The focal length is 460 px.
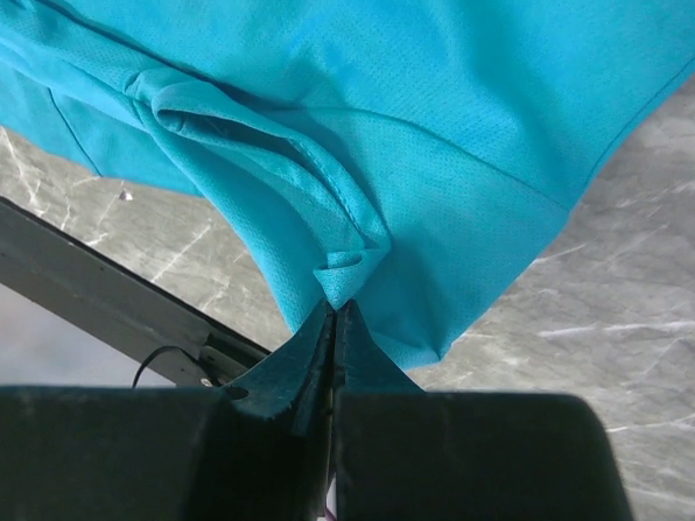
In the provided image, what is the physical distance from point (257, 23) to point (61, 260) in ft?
0.896

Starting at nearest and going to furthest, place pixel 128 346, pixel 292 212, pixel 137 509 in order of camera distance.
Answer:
pixel 137 509 → pixel 292 212 → pixel 128 346

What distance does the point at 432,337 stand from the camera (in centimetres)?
19.8

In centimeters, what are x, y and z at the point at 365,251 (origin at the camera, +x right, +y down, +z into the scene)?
(0.7, -0.4, 17.4)

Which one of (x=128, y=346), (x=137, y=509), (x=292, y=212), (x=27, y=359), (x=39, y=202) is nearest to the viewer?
(x=137, y=509)

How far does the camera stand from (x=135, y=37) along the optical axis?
0.189 meters

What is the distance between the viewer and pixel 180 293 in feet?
1.050

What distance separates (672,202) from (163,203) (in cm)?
24.6

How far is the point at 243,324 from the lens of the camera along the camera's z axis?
31.5 centimetres

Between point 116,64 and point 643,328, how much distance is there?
0.253m

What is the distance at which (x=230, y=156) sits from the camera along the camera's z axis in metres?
0.188

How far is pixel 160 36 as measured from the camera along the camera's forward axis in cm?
18.5

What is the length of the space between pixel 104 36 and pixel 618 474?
0.232m

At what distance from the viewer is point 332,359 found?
98mm

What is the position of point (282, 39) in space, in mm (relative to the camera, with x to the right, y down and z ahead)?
(-24, -82, 167)

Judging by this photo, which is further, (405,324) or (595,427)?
(405,324)

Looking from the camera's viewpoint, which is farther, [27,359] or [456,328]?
[27,359]

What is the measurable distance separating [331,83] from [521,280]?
119mm

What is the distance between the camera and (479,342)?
24.1 cm

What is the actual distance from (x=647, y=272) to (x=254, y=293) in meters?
0.208

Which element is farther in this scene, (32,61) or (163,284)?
(163,284)

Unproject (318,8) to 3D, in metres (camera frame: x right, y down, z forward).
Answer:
(-0.010, -0.087, 0.156)

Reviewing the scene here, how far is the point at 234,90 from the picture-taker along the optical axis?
0.610 feet
